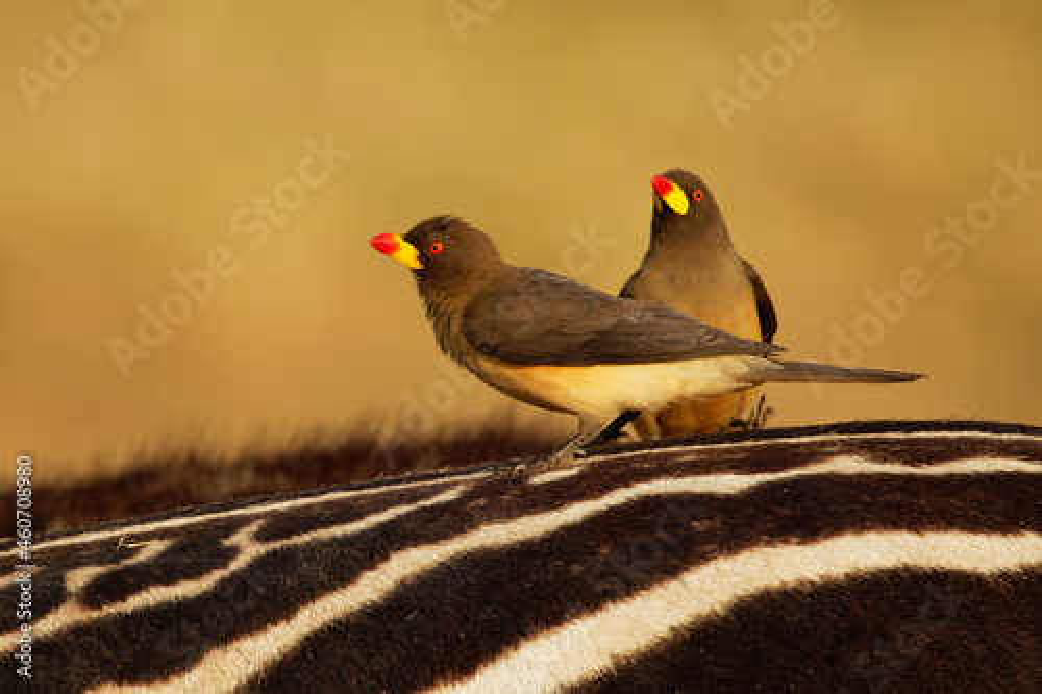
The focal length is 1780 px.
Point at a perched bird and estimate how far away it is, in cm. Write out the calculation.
Pixel: (580, 334)
Edge pixels: (371, 242), (913, 380)
Size in the image = √((913 − 371)² + (380 − 242)²) = 559 px
Real size ≈ 19.5 cm
Distance = focal length × real size / size in the image = 1780 × 19.5 / 559 = 62.1 cm
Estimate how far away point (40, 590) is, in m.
0.51
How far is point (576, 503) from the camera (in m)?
0.52
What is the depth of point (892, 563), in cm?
47.6
